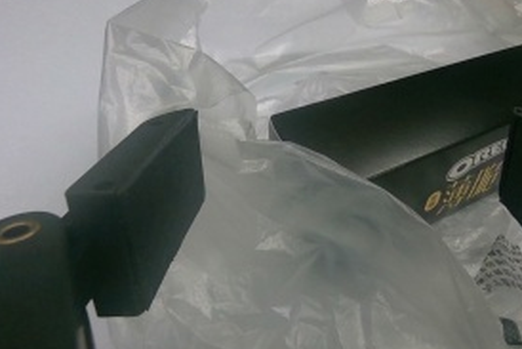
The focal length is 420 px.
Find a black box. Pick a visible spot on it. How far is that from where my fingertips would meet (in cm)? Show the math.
Where the fingertips would meet: at (360, 148), depth ≈ 11.2 cm
Black box: at (414, 130), depth ≈ 16.8 cm
Ahead = object depth − fingertip depth = 16.8 − 11.2 = 5.6 cm
Right of the fingertips ≈ 2.7 cm
Down from the fingertips ≈ -0.6 cm
Distance = √(ahead² + right² + down²) = √(5.6² + 2.7² + (-0.6)²) = 6.2 cm
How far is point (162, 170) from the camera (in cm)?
8.3
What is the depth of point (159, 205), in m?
0.082
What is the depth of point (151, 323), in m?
0.145
